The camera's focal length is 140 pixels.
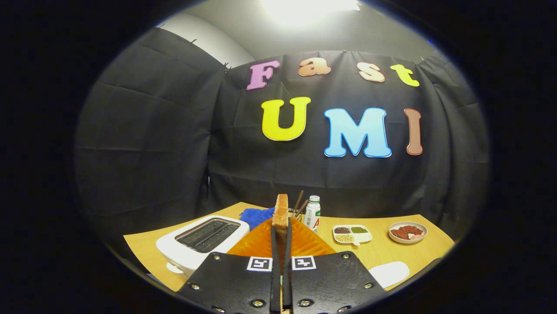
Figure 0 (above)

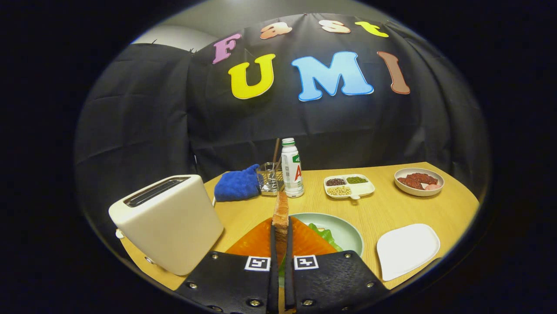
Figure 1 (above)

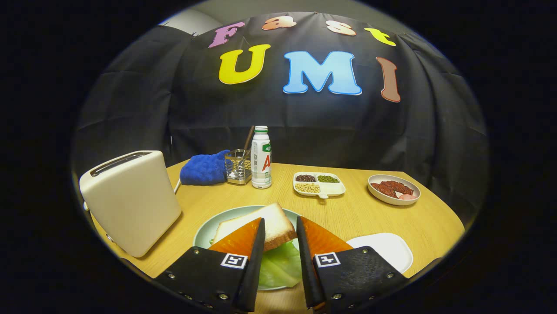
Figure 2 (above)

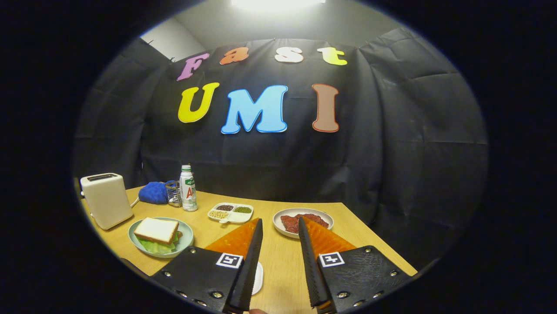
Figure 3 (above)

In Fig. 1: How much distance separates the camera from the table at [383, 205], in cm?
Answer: 30.1
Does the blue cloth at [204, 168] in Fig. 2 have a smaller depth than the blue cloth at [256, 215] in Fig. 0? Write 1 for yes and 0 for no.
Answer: 1
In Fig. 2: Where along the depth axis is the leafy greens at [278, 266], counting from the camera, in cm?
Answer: 13.4
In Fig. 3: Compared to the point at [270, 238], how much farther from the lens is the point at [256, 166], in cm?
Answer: 34.6
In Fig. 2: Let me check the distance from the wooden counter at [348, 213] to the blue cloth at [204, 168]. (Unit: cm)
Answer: 42.8
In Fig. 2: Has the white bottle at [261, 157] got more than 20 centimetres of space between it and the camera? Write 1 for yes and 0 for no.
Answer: 1
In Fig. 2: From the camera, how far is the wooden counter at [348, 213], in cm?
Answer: 29.7
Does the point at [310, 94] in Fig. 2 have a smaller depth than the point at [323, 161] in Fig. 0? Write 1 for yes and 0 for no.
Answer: 1
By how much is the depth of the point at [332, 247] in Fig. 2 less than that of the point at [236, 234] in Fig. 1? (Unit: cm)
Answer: 18.8
